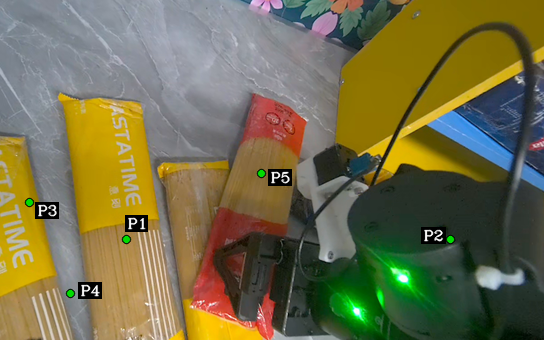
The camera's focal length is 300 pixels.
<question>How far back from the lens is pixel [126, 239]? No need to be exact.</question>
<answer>266 mm</answer>
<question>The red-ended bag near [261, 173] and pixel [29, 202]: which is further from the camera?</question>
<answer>the red-ended bag near [261, 173]</answer>
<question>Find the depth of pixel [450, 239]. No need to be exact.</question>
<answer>140 mm</answer>
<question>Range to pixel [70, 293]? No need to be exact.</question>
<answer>245 mm</answer>
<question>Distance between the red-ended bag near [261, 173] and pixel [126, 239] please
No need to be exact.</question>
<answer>170 mm</answer>
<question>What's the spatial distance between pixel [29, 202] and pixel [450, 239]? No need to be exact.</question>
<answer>305 mm</answer>
